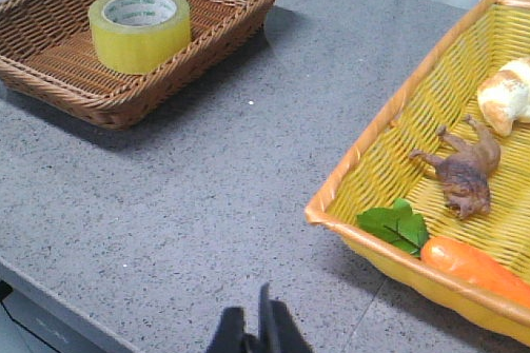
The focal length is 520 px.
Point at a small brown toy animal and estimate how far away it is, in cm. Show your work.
Pixel: (464, 172)
Edge pixels: (438, 129), (490, 197)
Span in pixels = sqrt((490 - 438)**2 + (197 - 129)**2) = 86 px
Actual span ~ 7.1 cm
Distance from the camera = focal length * actual span / span in pixels = 520 * 7.1 / 86 = 42.9 cm
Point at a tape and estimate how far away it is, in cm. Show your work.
Pixel: (140, 25)
Edge pixels: (91, 33), (189, 27)
Span in pixels = sqrt((189 - 91)**2 + (33 - 27)**2) = 98 px
Actual span ~ 10.5 cm
Distance from the camera = focal length * actual span / span in pixels = 520 * 10.5 / 98 = 55.7 cm
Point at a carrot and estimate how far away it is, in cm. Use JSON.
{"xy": [450, 256], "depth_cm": 35.5}
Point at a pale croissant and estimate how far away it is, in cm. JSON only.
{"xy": [529, 91], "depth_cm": 48.1}
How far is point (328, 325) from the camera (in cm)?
37.2
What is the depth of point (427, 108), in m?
0.484
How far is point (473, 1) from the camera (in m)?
0.708
